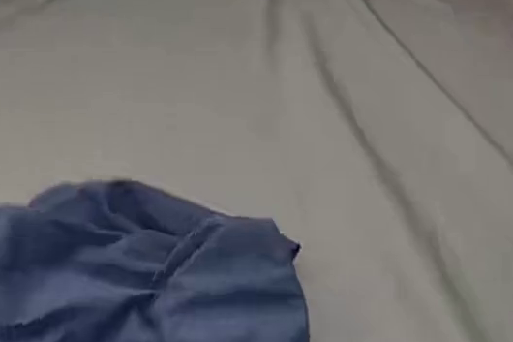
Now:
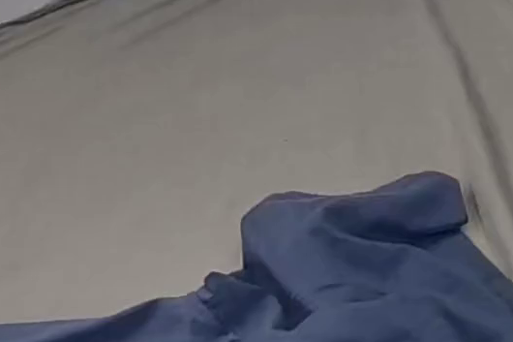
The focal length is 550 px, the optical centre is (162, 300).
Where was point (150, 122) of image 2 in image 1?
out of view
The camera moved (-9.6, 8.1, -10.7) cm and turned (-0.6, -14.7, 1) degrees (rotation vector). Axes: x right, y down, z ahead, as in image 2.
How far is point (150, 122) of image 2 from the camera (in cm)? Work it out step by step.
Same point in image 1: out of view, so can't triangulate
Depth ≈ 55.6 cm
